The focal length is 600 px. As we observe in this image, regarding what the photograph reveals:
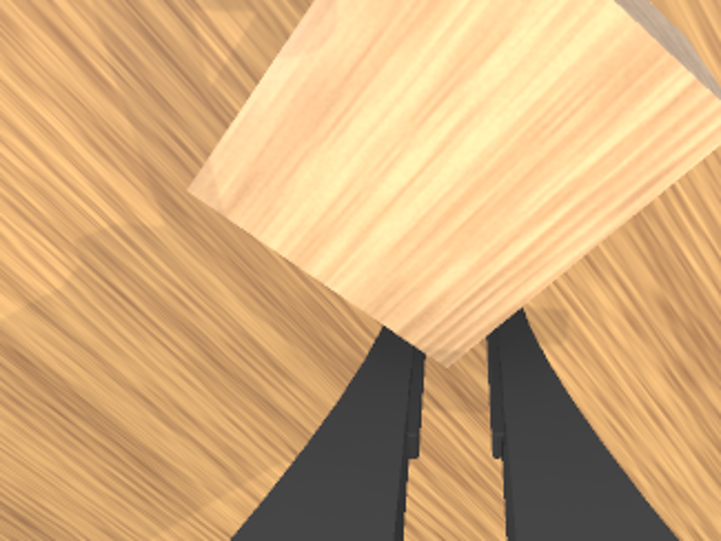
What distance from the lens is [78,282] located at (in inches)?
6.75

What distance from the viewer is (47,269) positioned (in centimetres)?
17.1

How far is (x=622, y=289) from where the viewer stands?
0.127 meters

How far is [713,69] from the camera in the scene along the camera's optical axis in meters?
0.093

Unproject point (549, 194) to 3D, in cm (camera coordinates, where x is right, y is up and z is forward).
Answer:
(2.5, 1.0, 7.6)

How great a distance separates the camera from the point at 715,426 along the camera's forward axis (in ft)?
0.472

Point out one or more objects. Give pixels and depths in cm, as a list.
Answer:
- block (462, 107): 7.2 cm

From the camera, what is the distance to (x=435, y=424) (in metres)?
0.170

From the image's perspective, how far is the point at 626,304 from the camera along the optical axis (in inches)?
5.08

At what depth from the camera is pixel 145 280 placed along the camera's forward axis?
0.540ft

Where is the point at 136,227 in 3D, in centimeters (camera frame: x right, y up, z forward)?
(-5.1, 1.1, 15.4)
